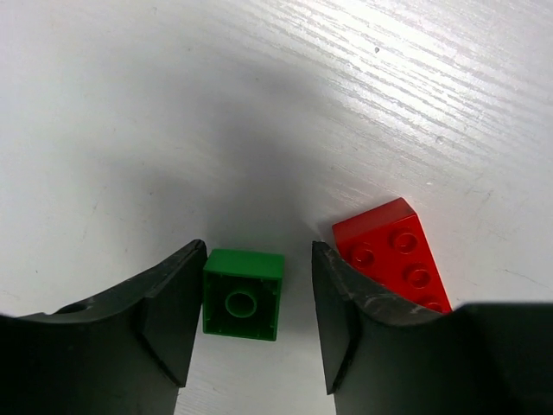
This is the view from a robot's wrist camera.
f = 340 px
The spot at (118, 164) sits 5.7 in from the camera.
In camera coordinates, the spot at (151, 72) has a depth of 5.2 in.
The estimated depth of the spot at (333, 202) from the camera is 5.6 in.
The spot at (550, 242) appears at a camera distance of 5.5 in.
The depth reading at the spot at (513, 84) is 4.8 in.
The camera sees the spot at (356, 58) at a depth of 4.8 in.
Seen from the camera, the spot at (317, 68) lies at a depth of 4.9 in.
